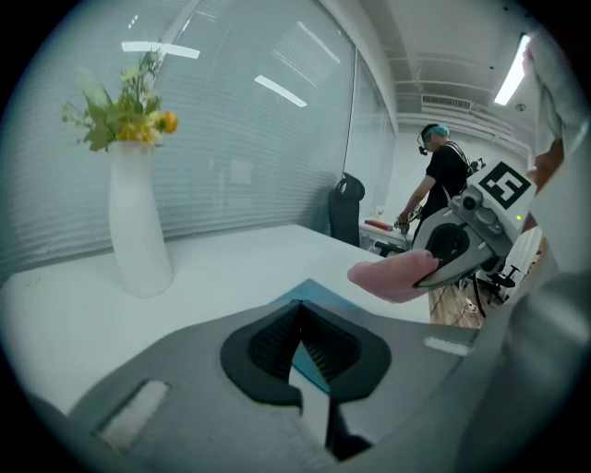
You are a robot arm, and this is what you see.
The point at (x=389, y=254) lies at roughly 928 mm from the camera.
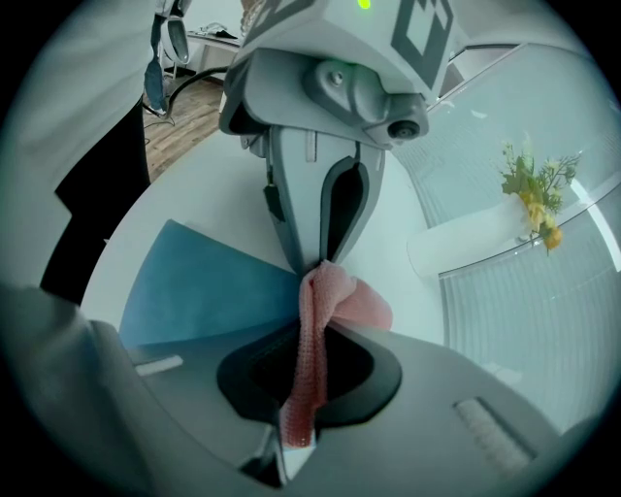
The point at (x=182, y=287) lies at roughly 73 mm from the camera.
